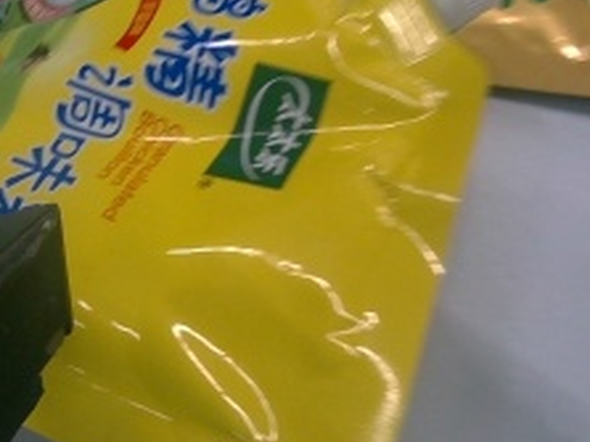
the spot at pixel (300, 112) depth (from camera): 14.2 centimetres
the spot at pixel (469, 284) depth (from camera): 14.0 centimetres
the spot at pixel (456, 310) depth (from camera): 13.7 centimetres
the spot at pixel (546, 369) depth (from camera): 12.9 centimetres
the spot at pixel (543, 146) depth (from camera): 15.5 centimetres
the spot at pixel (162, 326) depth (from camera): 12.1 centimetres
